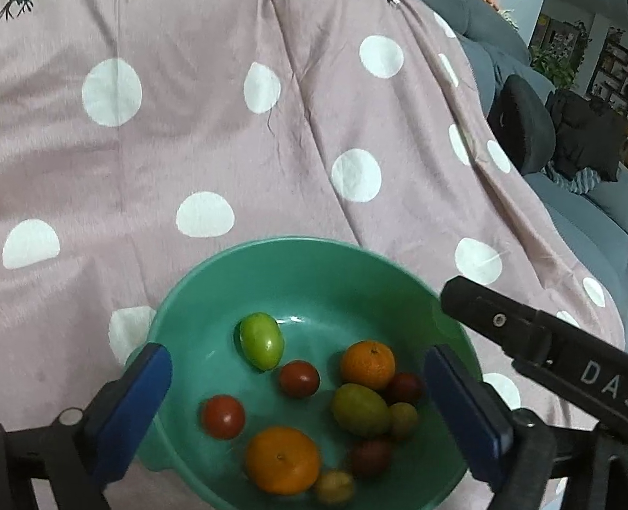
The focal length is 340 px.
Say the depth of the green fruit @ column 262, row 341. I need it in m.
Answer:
It's roughly 0.238 m from the lens.
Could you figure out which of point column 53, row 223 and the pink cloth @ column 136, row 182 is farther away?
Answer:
My answer is the pink cloth @ column 136, row 182.
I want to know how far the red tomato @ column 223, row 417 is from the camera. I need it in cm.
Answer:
Approximately 19.1 cm.
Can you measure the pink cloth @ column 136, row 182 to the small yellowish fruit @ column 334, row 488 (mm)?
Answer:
approx 347 mm
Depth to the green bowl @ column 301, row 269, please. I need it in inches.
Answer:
That's 10.4 in.
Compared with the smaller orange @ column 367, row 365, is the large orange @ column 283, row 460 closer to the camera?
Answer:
yes
